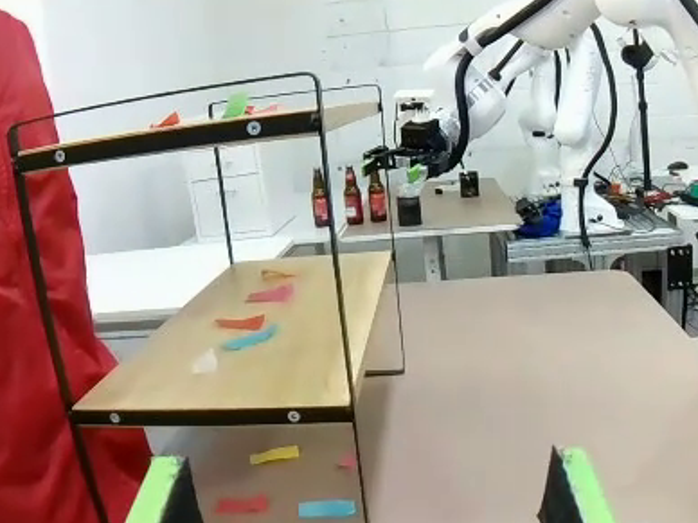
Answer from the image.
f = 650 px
Which is nearer in depth, the spot at pixel [99, 155] or the spot at pixel [205, 69]? -> That would be the spot at pixel [99, 155].
So how far away from us is the spot at pixel [565, 137] in this picture (feet)? -> Somewhere near 6.5 ft.
Please verify whether the lens is less than 4 ft from the spot at pixel [605, 241]. Write 1 for yes and 0 for no. -> 0
From this vantage point, how far off is the spot at pixel [110, 92] (feet)? -> About 7.4 ft.
Could you estimate how far the spot at pixel [112, 221] is from the camera (feet)? -> I'd estimate 7.1 ft.
